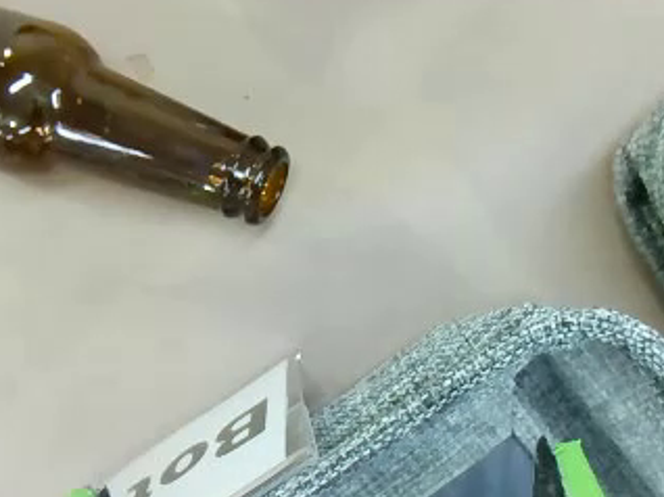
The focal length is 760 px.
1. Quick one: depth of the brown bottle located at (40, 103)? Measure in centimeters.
22.5 centimeters
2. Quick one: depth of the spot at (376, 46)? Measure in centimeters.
26.1 centimeters
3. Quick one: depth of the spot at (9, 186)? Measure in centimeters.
26.8 centimeters
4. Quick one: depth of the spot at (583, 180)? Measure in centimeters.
24.7 centimeters
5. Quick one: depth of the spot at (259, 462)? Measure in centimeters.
17.9 centimeters
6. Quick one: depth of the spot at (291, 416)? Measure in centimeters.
19.4 centimeters
